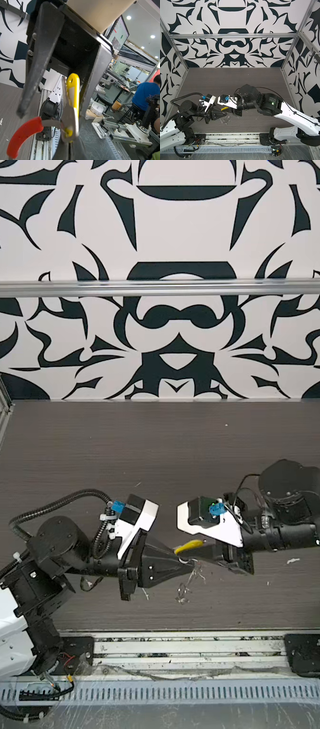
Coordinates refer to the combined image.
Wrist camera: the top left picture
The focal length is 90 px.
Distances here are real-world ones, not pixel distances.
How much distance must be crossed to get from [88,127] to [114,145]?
0.622 ft

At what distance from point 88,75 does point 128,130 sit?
933 millimetres

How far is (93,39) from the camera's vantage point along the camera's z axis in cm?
9.2

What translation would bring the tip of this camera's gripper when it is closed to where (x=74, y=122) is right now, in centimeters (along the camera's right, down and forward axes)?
(0.9, -1.9, -3.1)

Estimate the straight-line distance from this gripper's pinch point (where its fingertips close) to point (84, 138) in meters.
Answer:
0.514

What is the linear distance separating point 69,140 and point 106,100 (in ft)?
5.660

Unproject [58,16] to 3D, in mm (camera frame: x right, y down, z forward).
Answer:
(-18, -51, 73)

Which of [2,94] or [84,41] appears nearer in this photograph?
[84,41]

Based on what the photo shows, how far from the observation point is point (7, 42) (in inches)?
20.96

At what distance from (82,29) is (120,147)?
75.3 cm

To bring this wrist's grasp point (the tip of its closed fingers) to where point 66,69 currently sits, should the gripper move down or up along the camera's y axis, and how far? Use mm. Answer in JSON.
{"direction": "up", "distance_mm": 61}

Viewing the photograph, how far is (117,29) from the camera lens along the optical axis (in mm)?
593

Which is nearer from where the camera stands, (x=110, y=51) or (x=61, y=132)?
(x=61, y=132)

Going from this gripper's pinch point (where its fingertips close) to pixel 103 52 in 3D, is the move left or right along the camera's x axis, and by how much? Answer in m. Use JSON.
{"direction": "right", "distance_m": 0.035}

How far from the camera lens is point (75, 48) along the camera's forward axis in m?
0.104

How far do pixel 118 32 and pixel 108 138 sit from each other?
2.189ft

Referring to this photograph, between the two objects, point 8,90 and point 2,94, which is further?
point 8,90

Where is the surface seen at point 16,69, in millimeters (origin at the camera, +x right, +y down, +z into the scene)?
(-481, -77, 614)

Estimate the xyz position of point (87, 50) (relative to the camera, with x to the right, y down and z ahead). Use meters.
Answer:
(0.008, -0.032, 0.102)

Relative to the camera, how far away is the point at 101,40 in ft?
0.320

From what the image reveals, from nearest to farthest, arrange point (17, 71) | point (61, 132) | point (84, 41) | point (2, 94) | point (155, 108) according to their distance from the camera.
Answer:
1. point (61, 132)
2. point (84, 41)
3. point (2, 94)
4. point (17, 71)
5. point (155, 108)

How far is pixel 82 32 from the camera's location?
0.286 feet

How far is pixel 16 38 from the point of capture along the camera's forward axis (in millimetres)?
540

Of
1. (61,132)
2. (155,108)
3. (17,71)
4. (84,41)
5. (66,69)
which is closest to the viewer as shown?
(61,132)

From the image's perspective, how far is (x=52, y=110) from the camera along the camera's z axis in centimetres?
42.1

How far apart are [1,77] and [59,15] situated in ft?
2.584

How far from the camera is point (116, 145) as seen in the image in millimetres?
622
